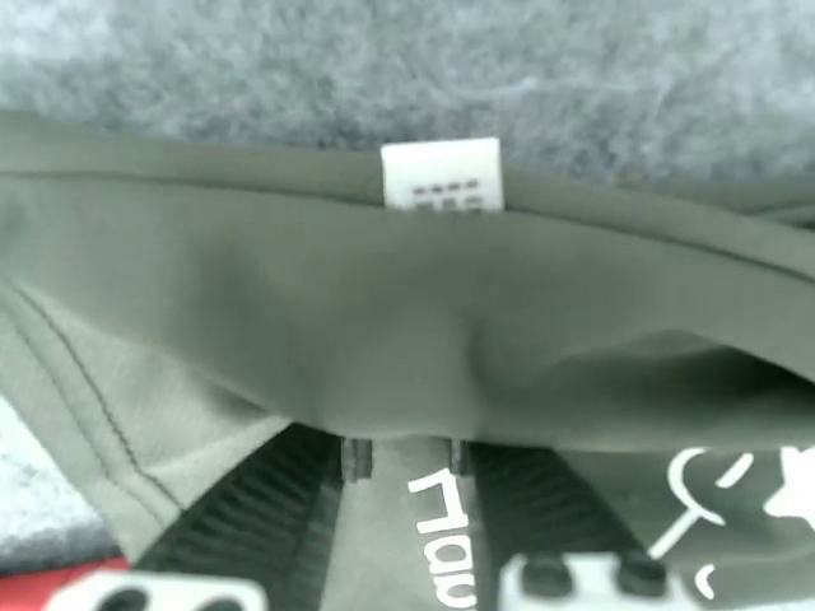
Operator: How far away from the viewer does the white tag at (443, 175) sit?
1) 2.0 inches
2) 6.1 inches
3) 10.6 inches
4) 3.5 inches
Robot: 4)
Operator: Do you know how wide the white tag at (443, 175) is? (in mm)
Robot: 11 millimeters
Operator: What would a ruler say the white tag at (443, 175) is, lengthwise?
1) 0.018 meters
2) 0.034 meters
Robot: 1)
